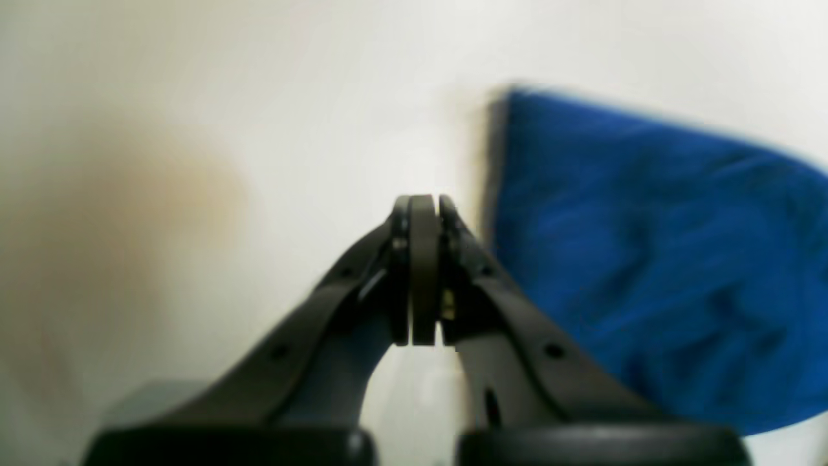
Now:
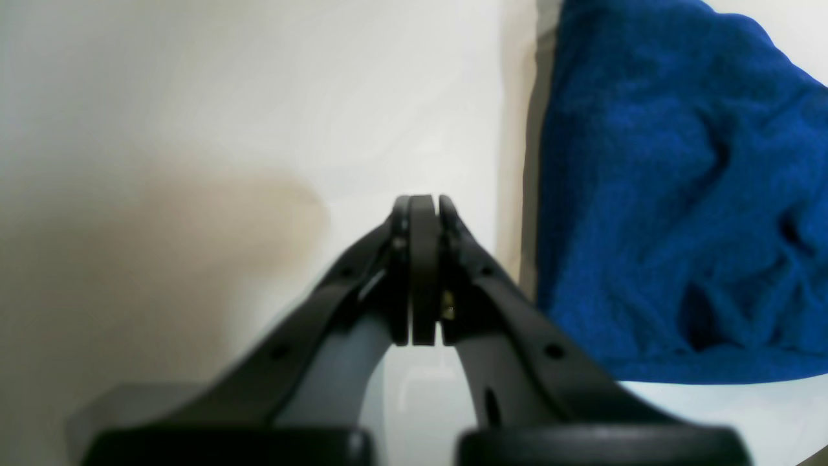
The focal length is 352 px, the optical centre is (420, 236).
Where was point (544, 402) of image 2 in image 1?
on the gripper
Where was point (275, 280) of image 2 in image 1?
hidden
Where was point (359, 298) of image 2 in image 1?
on the gripper
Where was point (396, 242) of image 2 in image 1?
on the gripper
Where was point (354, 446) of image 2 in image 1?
on the gripper
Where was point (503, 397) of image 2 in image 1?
on the gripper
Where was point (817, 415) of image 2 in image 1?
out of view
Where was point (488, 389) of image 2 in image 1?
on the gripper
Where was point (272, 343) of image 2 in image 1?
on the gripper
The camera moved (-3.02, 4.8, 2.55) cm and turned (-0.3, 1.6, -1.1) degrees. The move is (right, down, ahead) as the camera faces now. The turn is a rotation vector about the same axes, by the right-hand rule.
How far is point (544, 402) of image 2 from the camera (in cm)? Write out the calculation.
In image 1: it moves with the camera, so can't triangulate
Depth ~ 5.4 cm
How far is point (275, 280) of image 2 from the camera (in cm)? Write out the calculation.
In image 1: hidden, so can't triangulate
Depth ~ 14.3 cm
